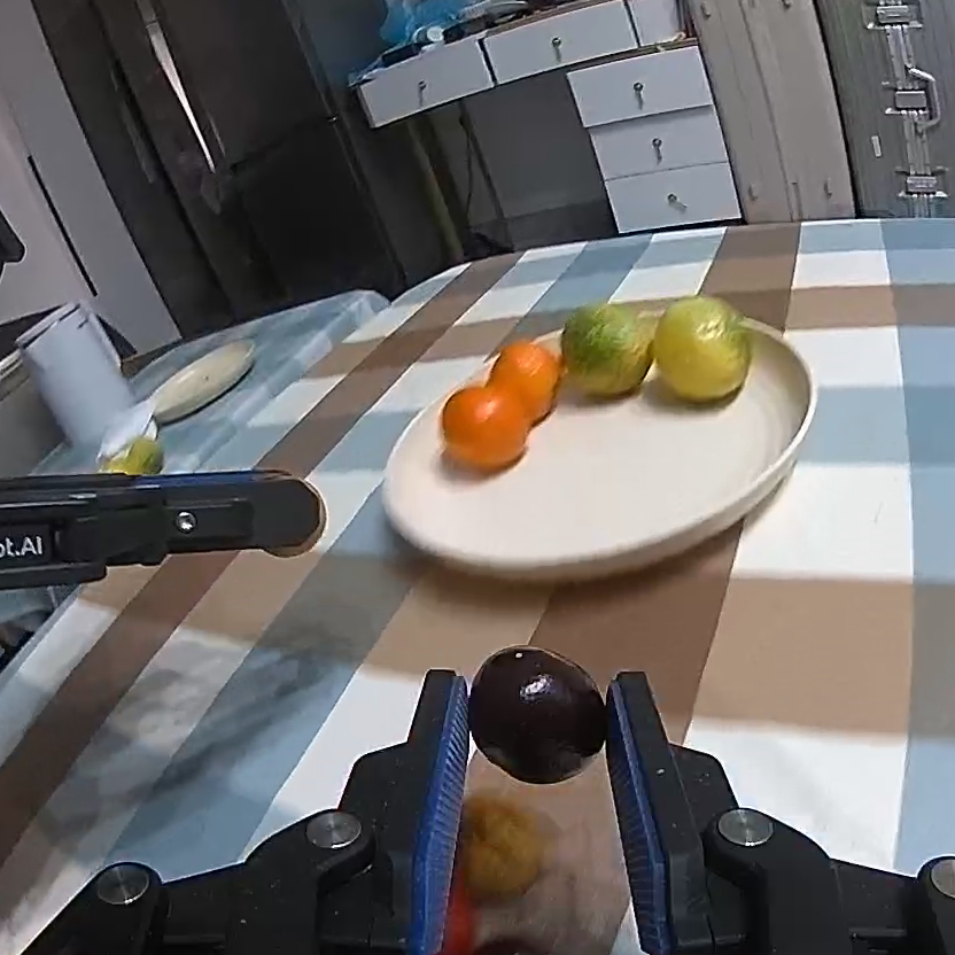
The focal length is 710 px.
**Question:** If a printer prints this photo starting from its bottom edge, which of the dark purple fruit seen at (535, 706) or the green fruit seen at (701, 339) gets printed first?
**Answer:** The dark purple fruit.

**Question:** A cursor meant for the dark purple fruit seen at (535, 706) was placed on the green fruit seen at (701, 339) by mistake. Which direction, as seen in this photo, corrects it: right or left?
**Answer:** Left.

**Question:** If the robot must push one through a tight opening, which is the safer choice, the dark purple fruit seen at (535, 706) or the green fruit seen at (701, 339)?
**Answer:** The dark purple fruit.

